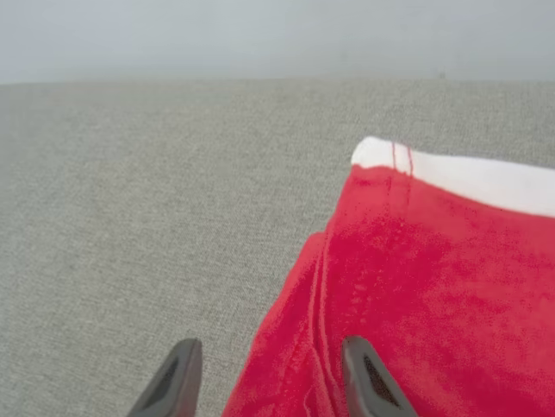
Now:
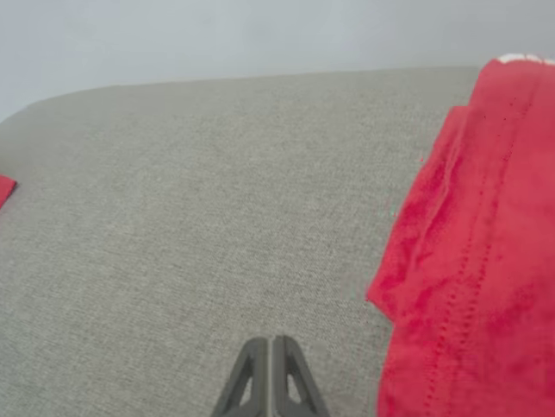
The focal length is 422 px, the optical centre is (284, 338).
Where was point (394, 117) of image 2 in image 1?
[284, 174]
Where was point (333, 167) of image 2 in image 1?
[216, 243]
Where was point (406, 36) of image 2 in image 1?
[322, 19]
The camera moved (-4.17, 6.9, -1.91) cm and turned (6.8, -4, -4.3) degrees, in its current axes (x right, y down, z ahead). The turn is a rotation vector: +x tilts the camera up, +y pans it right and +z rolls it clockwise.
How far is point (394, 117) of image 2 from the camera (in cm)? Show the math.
In image 1: (284, 174)
Lens distortion: small
Corrected for the turn = (284, 174) rotated by (-6.8, 4, 4.3) degrees = (323, 230)
Disparity in y = 230 − 117 = 113 px
Pixels from centre = 230 − 338 = -108 px
Depth = (focal length × move down − pixels from centre × move ahead) / disparity = (422 × 6.9 − (-108) × (-1.91)) / 113 = (2911.8 − 206.28) / 113 = 2705.52 / 113 = 23.9 cm
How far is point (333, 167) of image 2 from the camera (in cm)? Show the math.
In image 1: (216, 243)
Lens distortion: small
Corrected for the turn = (216, 243) rotated by (-6.8, 4, 4.3) degrees = (252, 291)
Disparity in y = 291 − 167 = 124 px
Pixels from centre = 291 − 338 = -47 px
Depth = (focal length × move down − pixels from centre × move ahead) / disparity = (422 × 6.9 − (-47) × (-1.91)) / 124 = (2911.8 − 89.77) / 124 = 2822.03 / 124 = 22.8 cm
